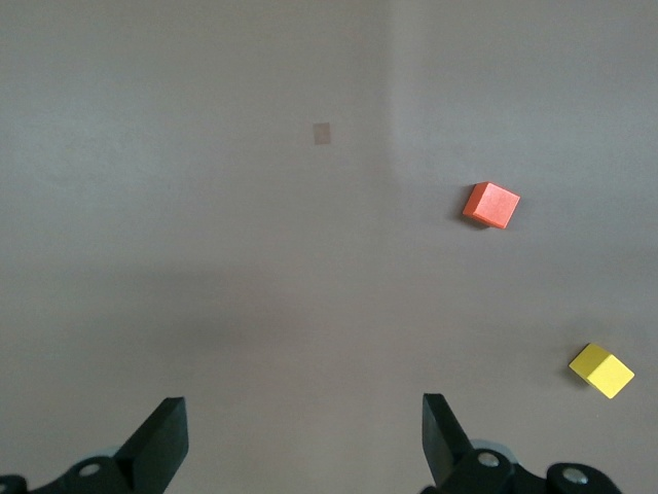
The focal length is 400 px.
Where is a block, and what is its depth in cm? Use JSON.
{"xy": [594, 364], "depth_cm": 57.8}
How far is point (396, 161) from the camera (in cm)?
57.6
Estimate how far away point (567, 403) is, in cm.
62.3
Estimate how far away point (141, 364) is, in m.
0.62
